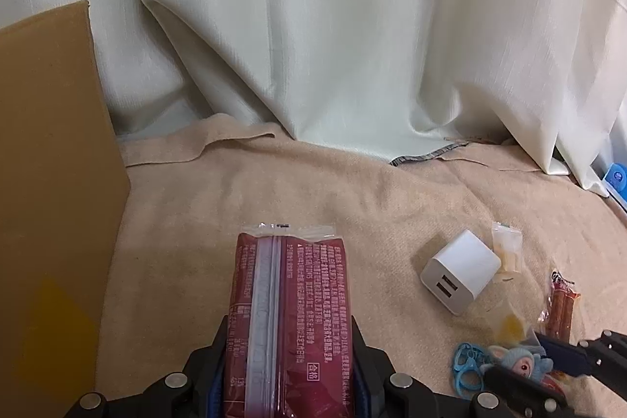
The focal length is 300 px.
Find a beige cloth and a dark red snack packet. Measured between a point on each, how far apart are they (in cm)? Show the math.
Beige cloth: pixel (219, 175), depth ≈ 23.8 cm
Dark red snack packet: pixel (289, 355), depth ≈ 8.7 cm
Difference in the image plane ≈ 10.6 cm
Depth difference = 23.8 - 8.7 = 15.1 cm
Total distance = √(difference in the image plane² + depth difference²) = √(10.6² + 15.1²) = 18.4 cm
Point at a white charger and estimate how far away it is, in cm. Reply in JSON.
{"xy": [465, 265], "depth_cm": 16.1}
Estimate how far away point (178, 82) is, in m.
0.237
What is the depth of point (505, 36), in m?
0.159
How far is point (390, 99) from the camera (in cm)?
27.2
